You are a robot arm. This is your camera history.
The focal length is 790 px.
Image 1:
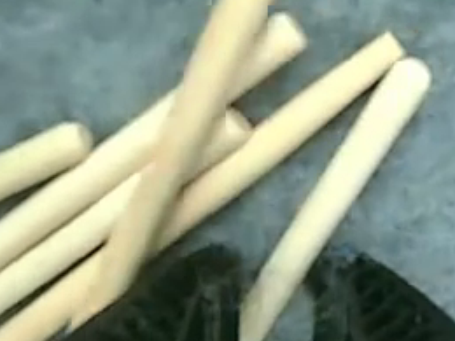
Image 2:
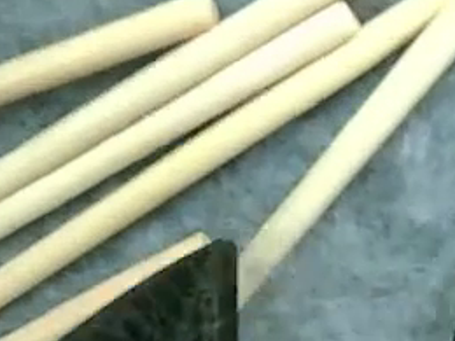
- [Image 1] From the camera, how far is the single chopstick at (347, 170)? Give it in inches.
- 4.2 inches.
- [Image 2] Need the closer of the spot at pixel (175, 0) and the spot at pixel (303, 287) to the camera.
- The spot at pixel (175, 0).
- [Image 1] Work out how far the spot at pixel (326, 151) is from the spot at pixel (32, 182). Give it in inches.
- 1.6 inches.
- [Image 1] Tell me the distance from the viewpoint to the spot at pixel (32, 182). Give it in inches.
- 4.4 inches.
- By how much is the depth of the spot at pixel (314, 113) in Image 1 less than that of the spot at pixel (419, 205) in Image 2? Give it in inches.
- 0.9 inches.
